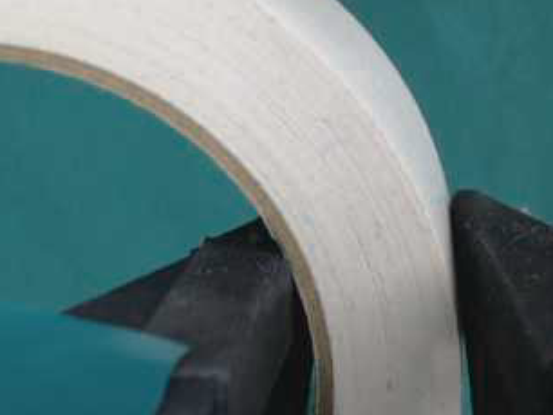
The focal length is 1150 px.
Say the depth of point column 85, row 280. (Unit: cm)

~32.2 centimeters

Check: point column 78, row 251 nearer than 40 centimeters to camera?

yes

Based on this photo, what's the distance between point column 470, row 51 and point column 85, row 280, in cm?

~12.4 centimeters

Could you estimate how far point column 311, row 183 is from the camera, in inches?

~4.8 inches

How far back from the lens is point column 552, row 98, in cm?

~31.8 centimeters

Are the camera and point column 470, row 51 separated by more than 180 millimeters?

yes

